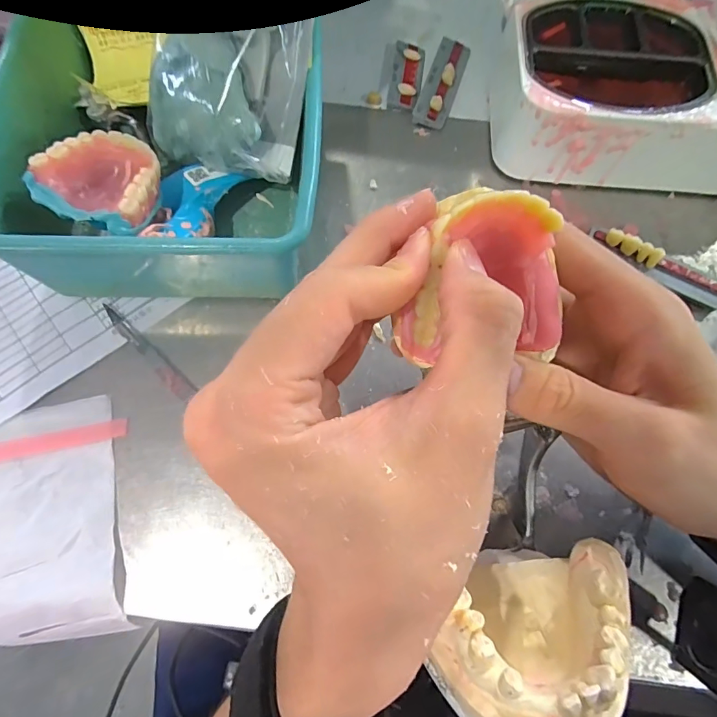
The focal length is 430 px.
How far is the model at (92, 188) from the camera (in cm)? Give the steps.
Edges: (23, 180), (161, 180)
Physical span ≈ 6.9 cm
Apparent span = 161 - 23 = 138 px
Depth = focal length · physical span / apparent span = 430 · 6.9 / 138 = 21.5 cm
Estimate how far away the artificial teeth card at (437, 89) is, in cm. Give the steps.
Edges: (458, 41), (425, 127)
Physical span ≈ 6.6 cm
Apparent span = √((458 - 425)² + (127 - 41)²) = 92 px
Depth = focal length · physical span / apparent span = 430 · 6.6 / 92 = 30.8 cm
